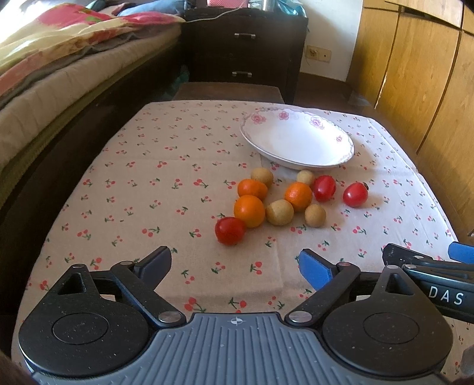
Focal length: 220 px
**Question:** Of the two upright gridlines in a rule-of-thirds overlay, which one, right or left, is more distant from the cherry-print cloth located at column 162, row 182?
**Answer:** Right

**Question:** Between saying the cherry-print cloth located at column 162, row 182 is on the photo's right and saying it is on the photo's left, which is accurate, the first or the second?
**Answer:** The second

